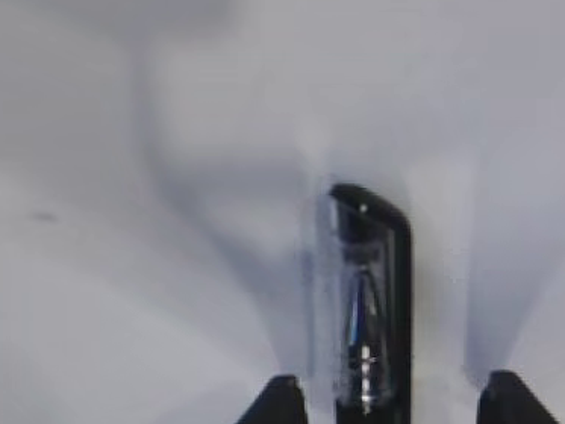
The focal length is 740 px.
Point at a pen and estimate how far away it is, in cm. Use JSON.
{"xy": [371, 405], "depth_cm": 12.5}
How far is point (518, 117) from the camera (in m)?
0.117
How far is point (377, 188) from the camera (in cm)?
12.2
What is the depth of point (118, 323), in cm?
13.2
